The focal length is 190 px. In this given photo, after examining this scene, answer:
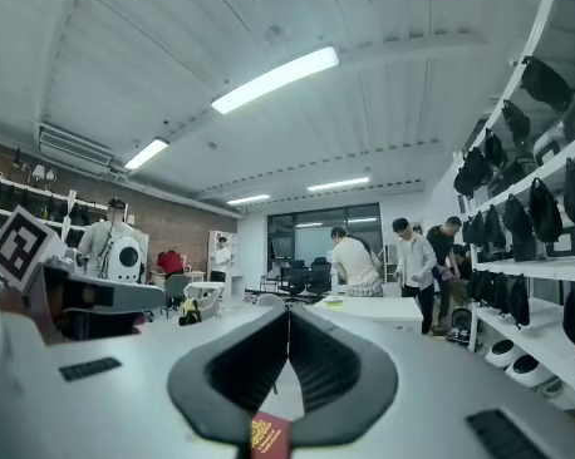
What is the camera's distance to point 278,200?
5.249m

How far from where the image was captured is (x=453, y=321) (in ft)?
6.071

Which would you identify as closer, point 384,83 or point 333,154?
point 384,83

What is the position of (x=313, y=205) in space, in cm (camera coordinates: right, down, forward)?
(67.6, -64.3, 489.9)

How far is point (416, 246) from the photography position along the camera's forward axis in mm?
2033

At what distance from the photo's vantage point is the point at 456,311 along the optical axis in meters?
1.914

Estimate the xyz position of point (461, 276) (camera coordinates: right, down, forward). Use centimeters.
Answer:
(242.2, 70.6, 206.4)

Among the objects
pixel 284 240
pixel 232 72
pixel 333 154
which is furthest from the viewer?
pixel 284 240

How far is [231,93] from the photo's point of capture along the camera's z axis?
137.0 cm

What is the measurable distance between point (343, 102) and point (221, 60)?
4.591 feet

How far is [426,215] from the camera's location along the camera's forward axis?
3.789 m

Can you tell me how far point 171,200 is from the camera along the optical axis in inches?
167.94

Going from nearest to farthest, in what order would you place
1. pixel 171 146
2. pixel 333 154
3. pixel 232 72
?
pixel 232 72, pixel 171 146, pixel 333 154

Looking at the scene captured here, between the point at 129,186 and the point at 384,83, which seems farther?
the point at 129,186

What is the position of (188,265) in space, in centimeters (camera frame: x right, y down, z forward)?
(-253.7, 94.7, 457.3)

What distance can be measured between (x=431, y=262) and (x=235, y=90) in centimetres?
270.6

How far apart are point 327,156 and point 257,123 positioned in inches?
54.51

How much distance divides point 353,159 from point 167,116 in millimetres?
2974

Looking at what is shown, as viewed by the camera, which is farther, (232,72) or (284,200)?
(284,200)

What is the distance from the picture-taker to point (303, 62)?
1082 millimetres

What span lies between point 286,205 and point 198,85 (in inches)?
146.27

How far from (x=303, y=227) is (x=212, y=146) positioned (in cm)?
306.3

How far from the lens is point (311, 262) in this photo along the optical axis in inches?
193.83
